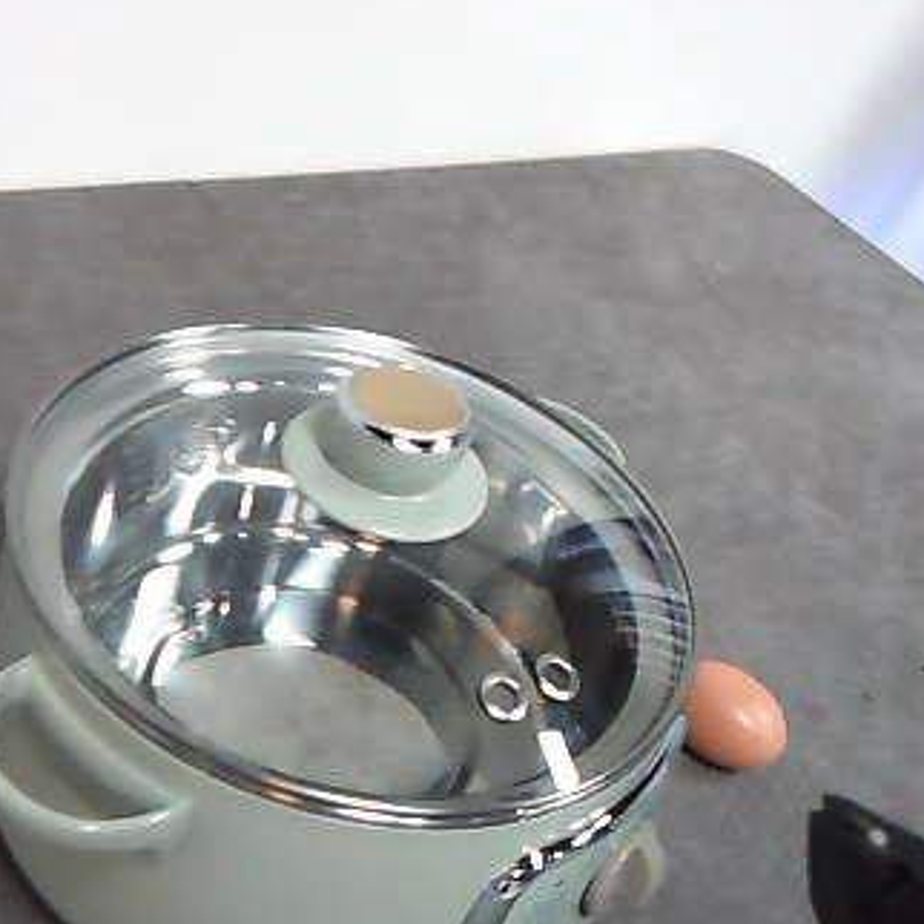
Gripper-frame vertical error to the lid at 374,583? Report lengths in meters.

Down by 0.124 m

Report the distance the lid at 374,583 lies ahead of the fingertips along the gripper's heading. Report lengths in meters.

Roughly 0.409 m

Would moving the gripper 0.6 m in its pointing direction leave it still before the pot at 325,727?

No

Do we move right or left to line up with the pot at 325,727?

Left

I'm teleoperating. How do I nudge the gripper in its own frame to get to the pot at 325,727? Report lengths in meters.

Left by 0.020 m / down by 0.173 m / forward by 0.371 m

